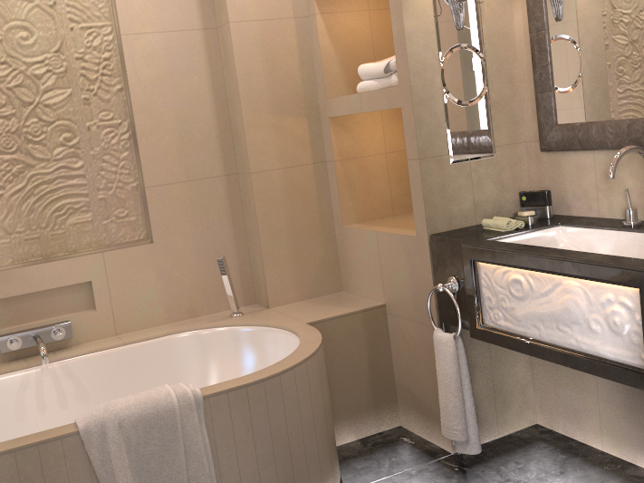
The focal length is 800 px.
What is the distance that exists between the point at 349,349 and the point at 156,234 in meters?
0.96

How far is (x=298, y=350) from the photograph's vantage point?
2.83 m

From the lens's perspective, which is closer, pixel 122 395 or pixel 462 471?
pixel 462 471

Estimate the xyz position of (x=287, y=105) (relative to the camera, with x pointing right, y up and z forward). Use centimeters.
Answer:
(-15, 59, 350)

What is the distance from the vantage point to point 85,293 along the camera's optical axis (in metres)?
3.37

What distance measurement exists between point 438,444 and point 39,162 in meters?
1.95

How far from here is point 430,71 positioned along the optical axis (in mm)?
2918

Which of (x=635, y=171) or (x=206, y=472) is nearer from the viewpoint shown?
(x=206, y=472)

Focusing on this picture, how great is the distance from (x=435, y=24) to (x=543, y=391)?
1485mm

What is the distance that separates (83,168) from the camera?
3318 millimetres

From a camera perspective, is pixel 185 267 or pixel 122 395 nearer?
pixel 122 395

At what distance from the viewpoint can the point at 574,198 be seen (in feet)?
9.68

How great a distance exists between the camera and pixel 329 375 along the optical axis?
3.26 metres

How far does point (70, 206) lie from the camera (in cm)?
330

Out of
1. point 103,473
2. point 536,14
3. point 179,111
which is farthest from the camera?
point 179,111

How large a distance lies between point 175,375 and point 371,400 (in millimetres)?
818

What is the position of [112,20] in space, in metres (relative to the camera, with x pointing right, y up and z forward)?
(-0.87, 0.92, 3.32)

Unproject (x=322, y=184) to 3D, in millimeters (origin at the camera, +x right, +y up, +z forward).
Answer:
(0, 257, 3604)

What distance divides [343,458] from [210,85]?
1669mm

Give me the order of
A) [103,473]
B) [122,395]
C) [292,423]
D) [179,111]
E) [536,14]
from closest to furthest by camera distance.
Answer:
1. [103,473]
2. [292,423]
3. [536,14]
4. [122,395]
5. [179,111]

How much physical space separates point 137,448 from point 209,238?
53.0 inches

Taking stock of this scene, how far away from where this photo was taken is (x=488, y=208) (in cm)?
308

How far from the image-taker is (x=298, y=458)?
269 cm
